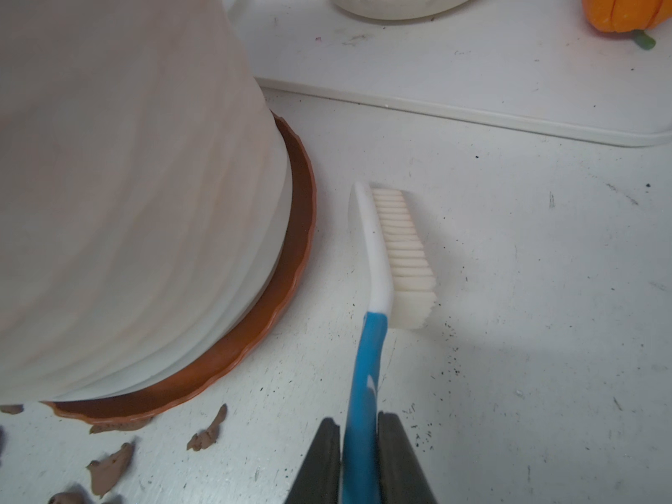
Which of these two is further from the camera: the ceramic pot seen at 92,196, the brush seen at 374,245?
The brush
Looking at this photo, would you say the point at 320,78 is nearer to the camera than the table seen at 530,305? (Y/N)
N
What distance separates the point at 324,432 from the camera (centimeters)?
Approx. 7.8 cm
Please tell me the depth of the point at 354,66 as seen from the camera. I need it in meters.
Approx. 0.231 m
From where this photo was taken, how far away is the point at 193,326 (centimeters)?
Approx. 13.2 cm
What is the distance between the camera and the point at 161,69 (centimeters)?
Approx. 8.6 cm
